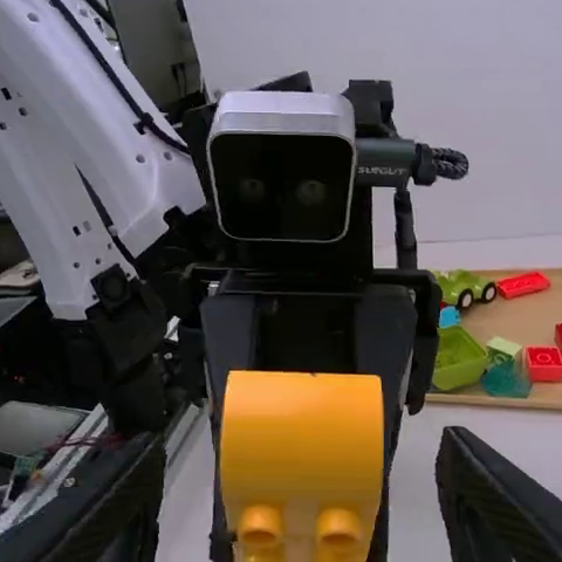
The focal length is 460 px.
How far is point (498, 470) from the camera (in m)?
0.072
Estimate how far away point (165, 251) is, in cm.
27.5
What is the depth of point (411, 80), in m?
0.699
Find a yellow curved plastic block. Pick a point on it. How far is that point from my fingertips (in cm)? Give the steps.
Where the fingertips would meet: pixel (304, 454), depth ≈ 9.5 cm
Yellow curved plastic block: pixel (302, 439), depth ≈ 8.6 cm
Ahead = object depth − fingertip depth = 8.6 − 9.5 = -0.9 cm
Right of the fingertips ≈ 0.0 cm
Down from the fingertips ≈ -0.6 cm
Total distance = √(ahead² + right² + down²) = √((-0.9)² + 0.0² + (-0.6)²) = 1.1 cm
